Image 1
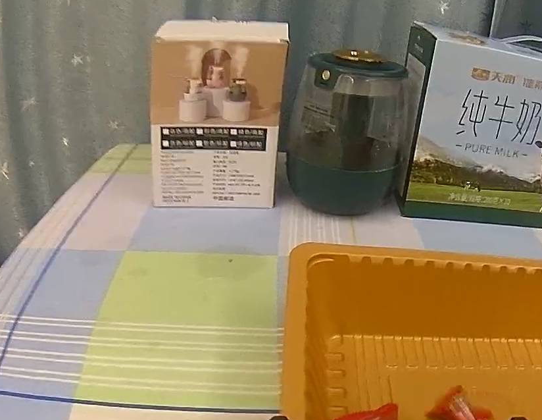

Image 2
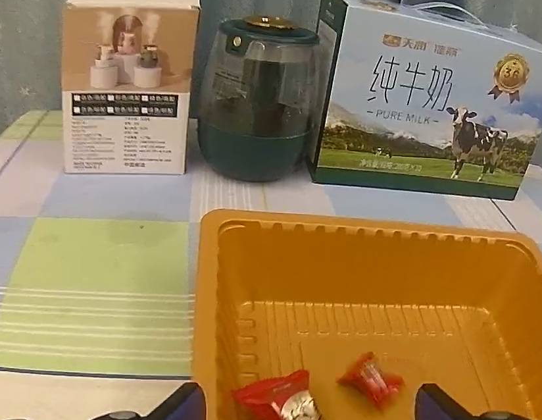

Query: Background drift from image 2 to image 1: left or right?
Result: right
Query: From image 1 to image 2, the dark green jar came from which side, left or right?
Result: right
